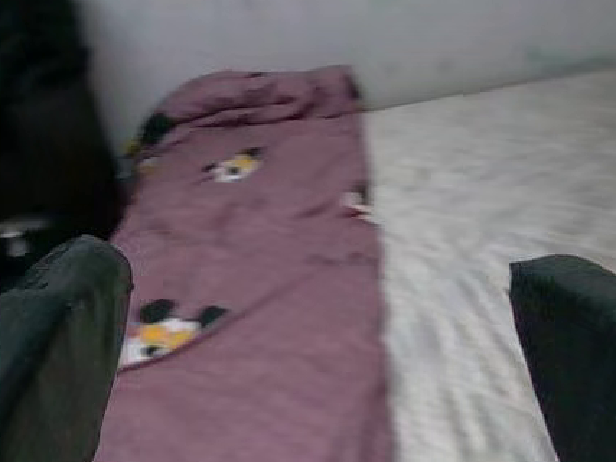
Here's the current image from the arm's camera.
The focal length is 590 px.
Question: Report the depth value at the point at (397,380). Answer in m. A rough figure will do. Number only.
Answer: 0.61

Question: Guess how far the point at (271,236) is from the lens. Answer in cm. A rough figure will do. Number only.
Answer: 87

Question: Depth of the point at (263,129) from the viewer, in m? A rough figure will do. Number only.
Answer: 1.26

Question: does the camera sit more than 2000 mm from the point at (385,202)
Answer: no

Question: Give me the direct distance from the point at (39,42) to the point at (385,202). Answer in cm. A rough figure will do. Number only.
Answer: 63

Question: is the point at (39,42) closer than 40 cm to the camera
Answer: no

